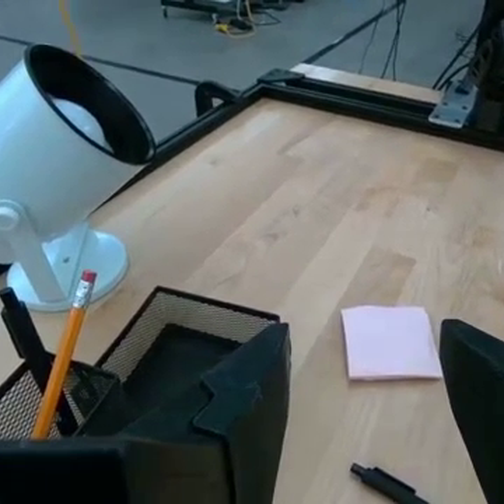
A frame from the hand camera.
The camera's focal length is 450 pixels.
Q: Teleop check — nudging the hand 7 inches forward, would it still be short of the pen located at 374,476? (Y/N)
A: N
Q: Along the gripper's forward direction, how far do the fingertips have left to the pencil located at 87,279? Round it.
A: about 5 inches
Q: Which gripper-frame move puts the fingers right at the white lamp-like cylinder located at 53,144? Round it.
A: 7 inches left; 1 inch up; 8 inches forward
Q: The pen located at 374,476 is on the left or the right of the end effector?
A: right
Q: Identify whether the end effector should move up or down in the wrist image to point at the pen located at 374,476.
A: down
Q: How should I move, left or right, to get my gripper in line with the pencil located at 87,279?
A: left
